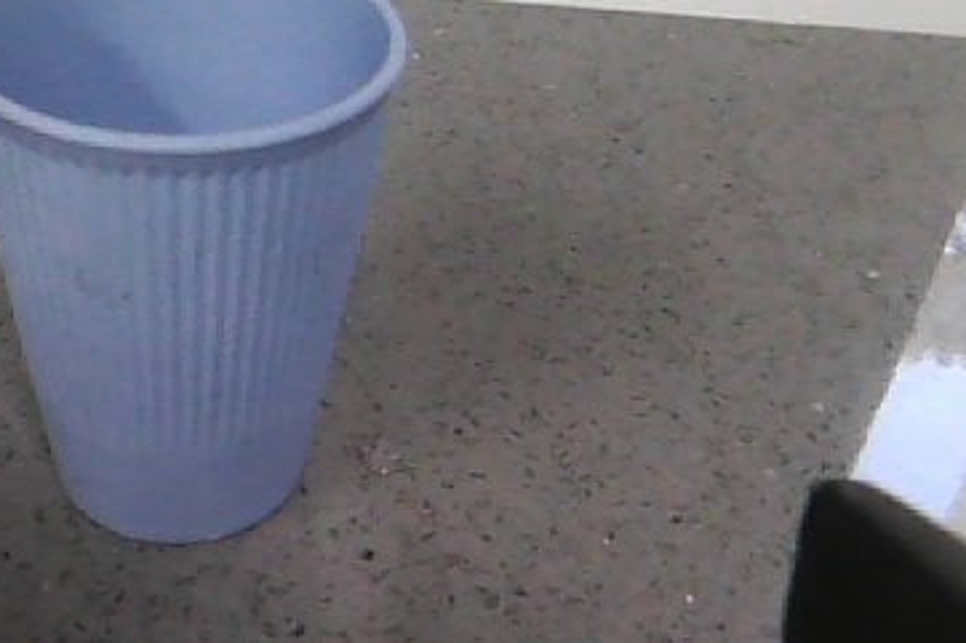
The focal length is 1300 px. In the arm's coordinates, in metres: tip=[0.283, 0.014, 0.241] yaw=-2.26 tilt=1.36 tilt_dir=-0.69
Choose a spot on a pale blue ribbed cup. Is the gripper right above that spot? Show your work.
Pale blue ribbed cup: pixel (177, 92)
Where the gripper would land: below the picture
Offset right in the picture ≈ -0.027 m
Offset up in the picture ≈ 0.165 m
Picture right, in the arm's axes = (cos(yaw), sin(yaw)) = (cos(-2.26), sin(-2.26)) = (-0.636, -0.772)
Picture up, in the arm's axes = (-sin(yaw), cos(yaw)) = (0.772, -0.636)
Move = offset right × picture right + offset up × picture up = -0.027 × (-0.636, -0.772) + 0.165 × (0.772, -0.636) = (0.145, -0.084) m
Goal = tip + move = (0.283, 0.014) + (0.145, -0.084) = (0.428, -0.070) m
Length of the move = √(0.145² + (-0.084)²) = 0.168 m
Lined up (within 0.02 m)? 0.168 ≥ 0.02, so no
